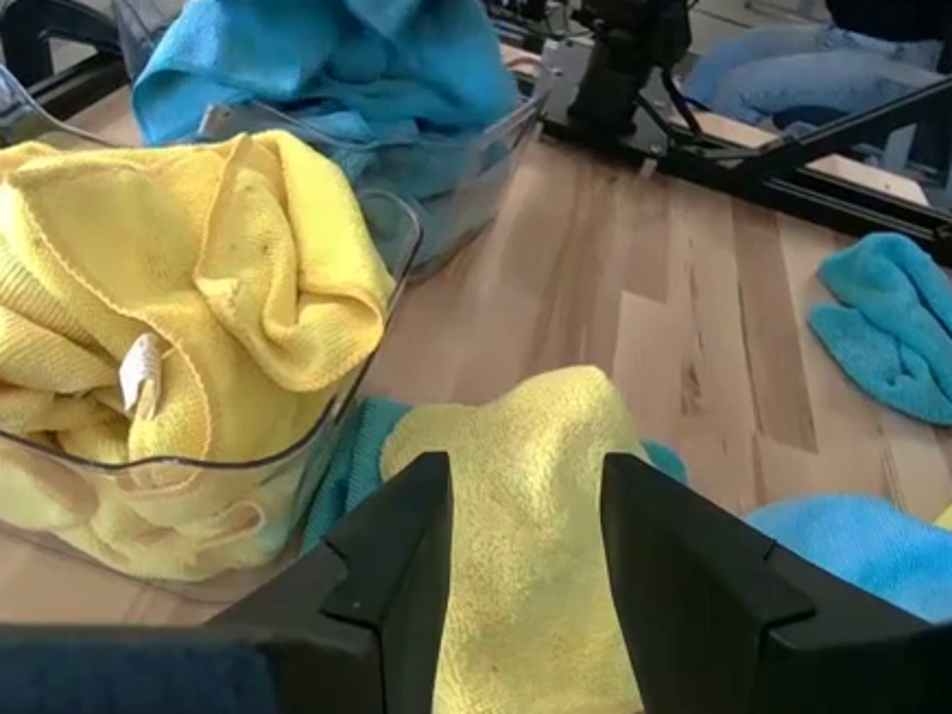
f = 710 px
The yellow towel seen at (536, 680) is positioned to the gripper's right.
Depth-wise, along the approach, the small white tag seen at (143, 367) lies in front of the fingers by ninety-four millimetres.
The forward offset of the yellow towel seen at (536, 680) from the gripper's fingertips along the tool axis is ninety-eight millimetres.
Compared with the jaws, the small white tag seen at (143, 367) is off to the left.
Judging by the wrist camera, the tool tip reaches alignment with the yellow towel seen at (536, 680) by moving down.
